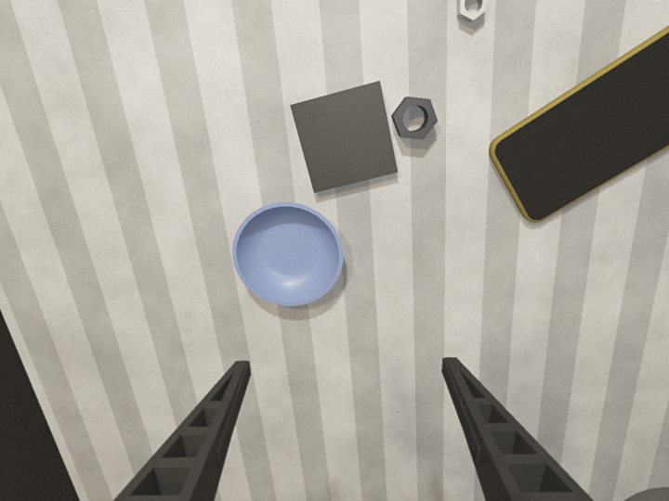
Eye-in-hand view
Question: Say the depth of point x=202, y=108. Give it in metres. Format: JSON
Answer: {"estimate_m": 0.272}

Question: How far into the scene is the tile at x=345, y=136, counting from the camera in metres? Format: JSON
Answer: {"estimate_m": 0.268}

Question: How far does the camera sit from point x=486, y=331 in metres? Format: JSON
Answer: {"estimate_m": 0.327}

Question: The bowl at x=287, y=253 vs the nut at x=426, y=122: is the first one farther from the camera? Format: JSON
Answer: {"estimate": true}

